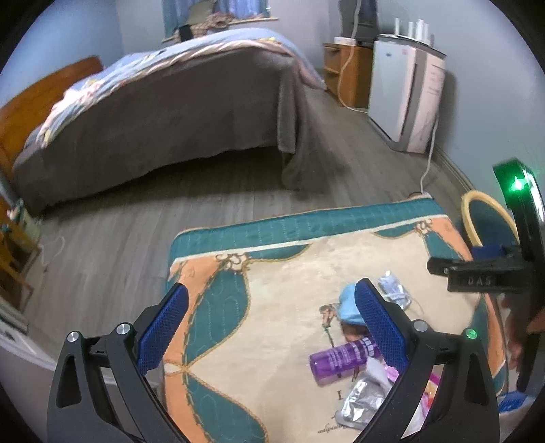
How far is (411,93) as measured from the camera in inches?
25.84

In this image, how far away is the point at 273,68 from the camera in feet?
1.543

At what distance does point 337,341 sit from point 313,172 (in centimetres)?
68.2

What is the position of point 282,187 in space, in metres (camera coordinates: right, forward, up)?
(0.036, 0.751, 0.137)

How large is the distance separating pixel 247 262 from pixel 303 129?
0.498 m

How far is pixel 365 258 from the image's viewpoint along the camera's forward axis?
11.30 inches

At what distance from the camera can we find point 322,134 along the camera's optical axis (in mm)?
1020

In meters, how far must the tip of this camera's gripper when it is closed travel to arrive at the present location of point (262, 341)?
0.144

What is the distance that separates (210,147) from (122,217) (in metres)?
0.482

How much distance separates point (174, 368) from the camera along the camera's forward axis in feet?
0.648

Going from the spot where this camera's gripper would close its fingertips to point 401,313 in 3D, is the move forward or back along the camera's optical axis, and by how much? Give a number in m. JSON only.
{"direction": "back", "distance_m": 0.058}

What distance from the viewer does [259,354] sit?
0.708 feet

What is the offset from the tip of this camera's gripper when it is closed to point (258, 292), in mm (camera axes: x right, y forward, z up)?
(-19, 138, -55)

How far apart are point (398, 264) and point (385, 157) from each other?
78.6 centimetres

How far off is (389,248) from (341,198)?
43.1 cm

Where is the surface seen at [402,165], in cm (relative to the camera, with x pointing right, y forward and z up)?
(61.0, 82.8, 28.2)

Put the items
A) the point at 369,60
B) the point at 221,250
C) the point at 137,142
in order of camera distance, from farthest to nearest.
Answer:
the point at 369,60 → the point at 137,142 → the point at 221,250

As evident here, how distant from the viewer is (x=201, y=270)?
284mm

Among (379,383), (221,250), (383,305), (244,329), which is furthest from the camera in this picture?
(221,250)

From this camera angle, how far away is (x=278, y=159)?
0.873 meters

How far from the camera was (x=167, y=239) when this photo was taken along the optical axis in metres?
0.632

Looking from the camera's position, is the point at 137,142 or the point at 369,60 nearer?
the point at 137,142

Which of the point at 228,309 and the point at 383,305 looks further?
the point at 228,309

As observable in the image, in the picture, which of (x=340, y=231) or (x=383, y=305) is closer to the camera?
(x=383, y=305)

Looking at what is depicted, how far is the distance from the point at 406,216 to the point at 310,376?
296mm

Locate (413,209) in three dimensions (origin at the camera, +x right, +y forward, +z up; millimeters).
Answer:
(259, 324, 29)

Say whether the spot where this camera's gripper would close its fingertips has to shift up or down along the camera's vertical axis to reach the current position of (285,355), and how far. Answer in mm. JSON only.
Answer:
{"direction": "down", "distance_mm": 120}
